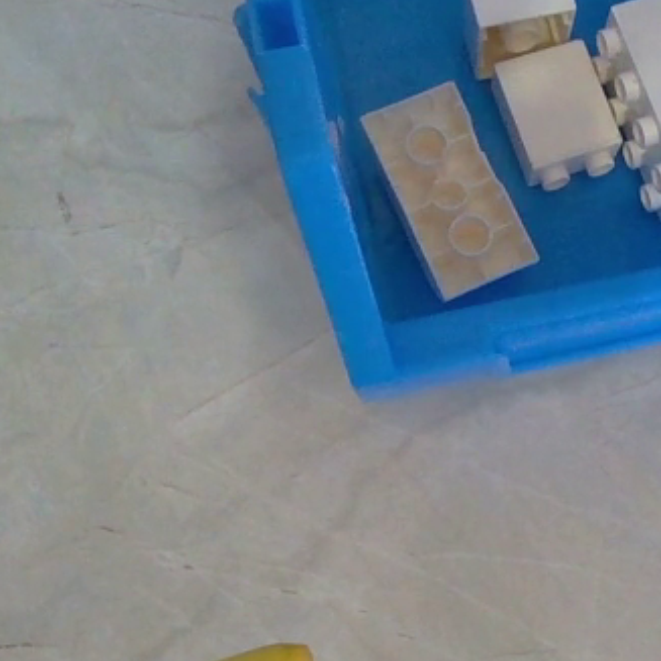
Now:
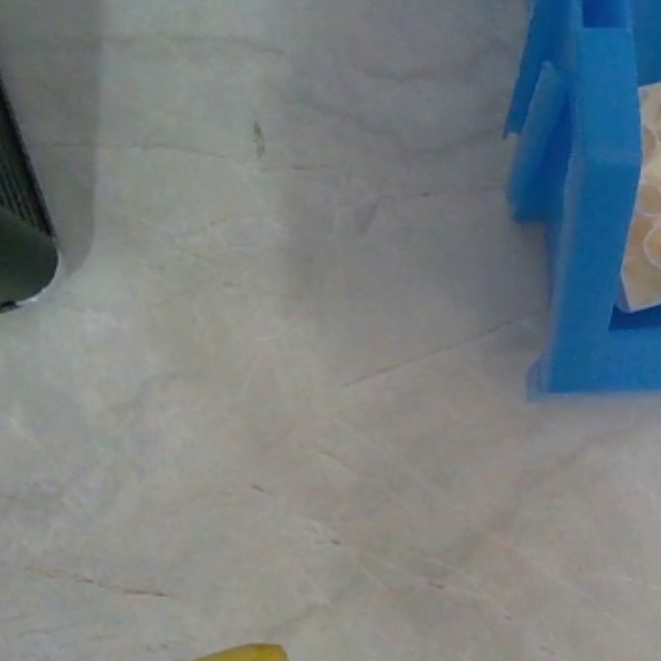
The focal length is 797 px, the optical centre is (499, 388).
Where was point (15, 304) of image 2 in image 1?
out of view
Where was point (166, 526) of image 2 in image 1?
[26, 580]
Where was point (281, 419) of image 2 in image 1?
[121, 461]
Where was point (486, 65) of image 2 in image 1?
hidden
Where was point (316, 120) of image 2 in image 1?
[114, 179]
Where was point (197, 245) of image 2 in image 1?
[19, 314]
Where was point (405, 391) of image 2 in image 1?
[233, 414]
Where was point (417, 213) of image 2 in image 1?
[221, 247]
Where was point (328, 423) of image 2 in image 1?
[165, 457]
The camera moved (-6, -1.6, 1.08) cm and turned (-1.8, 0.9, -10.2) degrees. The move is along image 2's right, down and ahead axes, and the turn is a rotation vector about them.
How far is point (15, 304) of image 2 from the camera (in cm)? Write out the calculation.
In image 1: out of view, so can't triangulate
Depth ~ 21.4 cm
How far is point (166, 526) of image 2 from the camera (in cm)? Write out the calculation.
In image 1: (26, 580)
Lens distortion: small
Corrected for the turn = (26, 580) rotated by (1.8, -0.9, 10.2) degrees = (-13, 468)
Shift in x = -13 - 166 = -179 px
Pixels from centre = -13 - 499 = -512 px
Depth = (focal length * move right - pixels from centre * move ahead) / shift = (797 * (-6) - (-512) * 1.08) / (-179) = (-4782 - (-552.96)) / (-179) = -4229.04 / (-179) = 23.6 cm
